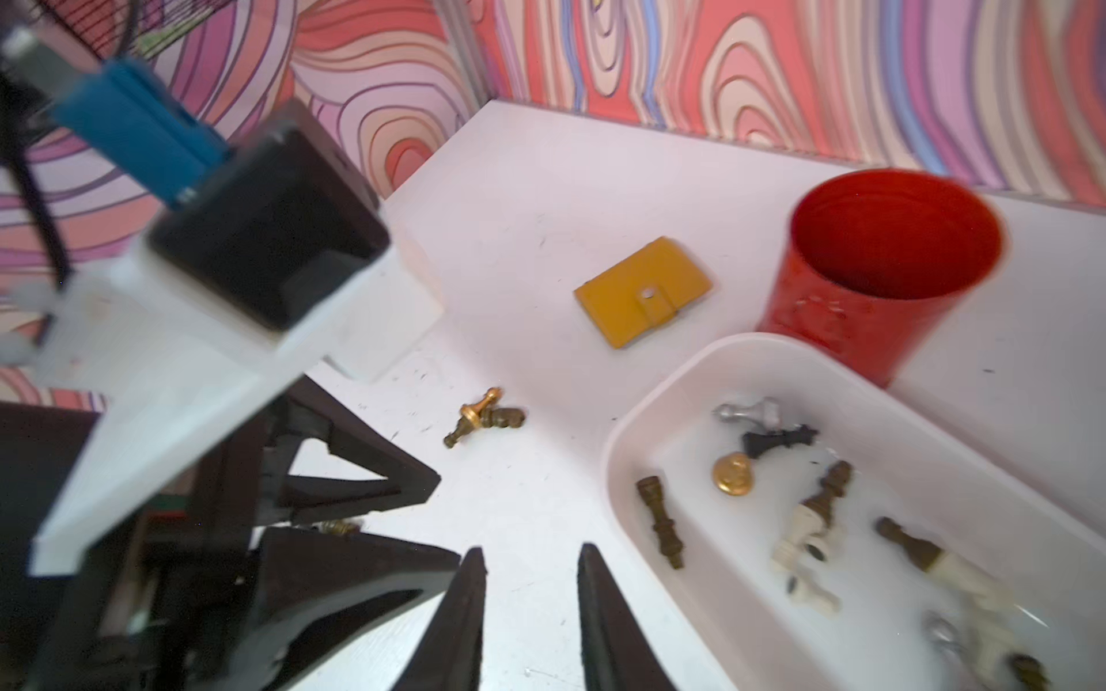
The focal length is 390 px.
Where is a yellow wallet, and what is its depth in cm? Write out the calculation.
Location: (631, 298)
Edges: (594, 321), (692, 261)
Apparent span = √((692 − 594)² + (321 − 261)²) = 115 px
Physical span ≈ 10.8 cm
Depth = focal length × physical span / apparent span = 390 × 10.8 / 115 = 36.6 cm
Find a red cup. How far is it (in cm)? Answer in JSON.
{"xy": [896, 238], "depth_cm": 25.4}
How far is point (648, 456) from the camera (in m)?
0.304
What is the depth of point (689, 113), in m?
0.499
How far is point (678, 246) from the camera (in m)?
0.381
